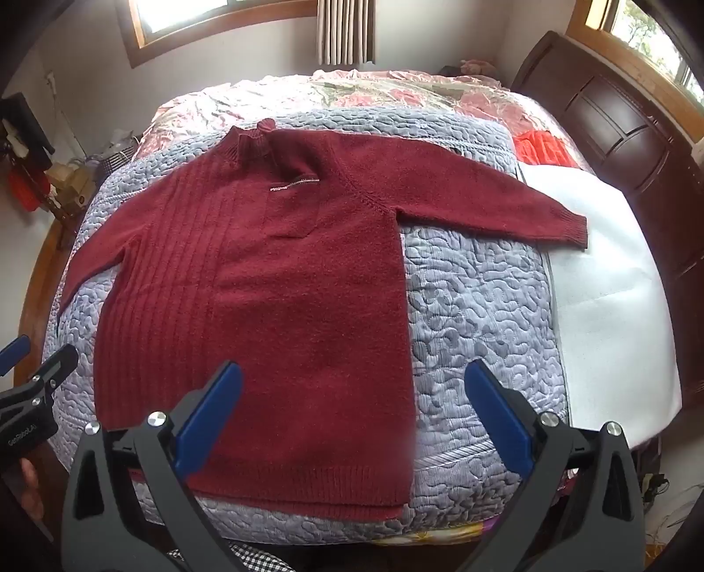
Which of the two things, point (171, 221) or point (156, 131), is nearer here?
point (171, 221)

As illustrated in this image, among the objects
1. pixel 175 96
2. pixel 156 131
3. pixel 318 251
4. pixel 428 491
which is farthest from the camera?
pixel 175 96

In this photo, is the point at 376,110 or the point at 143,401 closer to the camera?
the point at 143,401

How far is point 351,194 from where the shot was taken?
38.2cm

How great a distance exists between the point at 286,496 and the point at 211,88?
5.366 feet

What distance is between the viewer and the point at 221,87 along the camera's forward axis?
970 mm

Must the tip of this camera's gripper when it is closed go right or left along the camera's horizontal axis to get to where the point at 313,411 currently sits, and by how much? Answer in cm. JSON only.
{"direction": "left", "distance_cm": 4.6}

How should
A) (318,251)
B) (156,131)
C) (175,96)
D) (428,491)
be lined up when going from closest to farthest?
(428,491) < (318,251) < (156,131) < (175,96)

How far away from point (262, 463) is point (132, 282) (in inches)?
13.32

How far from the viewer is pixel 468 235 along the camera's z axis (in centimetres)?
38.2

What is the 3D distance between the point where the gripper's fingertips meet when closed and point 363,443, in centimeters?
19.0

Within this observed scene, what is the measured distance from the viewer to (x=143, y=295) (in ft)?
1.049

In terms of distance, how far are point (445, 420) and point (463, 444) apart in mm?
40

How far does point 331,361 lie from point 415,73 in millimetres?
1445

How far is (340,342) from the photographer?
0.312 meters

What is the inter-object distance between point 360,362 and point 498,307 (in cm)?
21.3

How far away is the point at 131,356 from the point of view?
281mm

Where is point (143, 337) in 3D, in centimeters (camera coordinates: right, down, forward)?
(-29.6, 6.6, 29.2)

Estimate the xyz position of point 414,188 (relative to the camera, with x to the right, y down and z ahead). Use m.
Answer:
(0.093, -0.155, 0.381)

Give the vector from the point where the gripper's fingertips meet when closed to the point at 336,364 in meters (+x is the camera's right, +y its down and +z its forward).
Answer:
(-0.020, 0.049, 0.174)

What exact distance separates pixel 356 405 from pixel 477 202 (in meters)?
0.355

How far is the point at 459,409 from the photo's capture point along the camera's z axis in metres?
0.287

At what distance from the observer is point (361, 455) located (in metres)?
0.259

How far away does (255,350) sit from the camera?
11.96 inches

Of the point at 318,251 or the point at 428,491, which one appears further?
the point at 318,251

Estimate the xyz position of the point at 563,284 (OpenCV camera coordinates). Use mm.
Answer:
(368, -12, 367)

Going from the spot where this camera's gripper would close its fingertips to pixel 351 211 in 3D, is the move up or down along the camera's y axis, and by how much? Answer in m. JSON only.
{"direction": "up", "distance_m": 0.149}
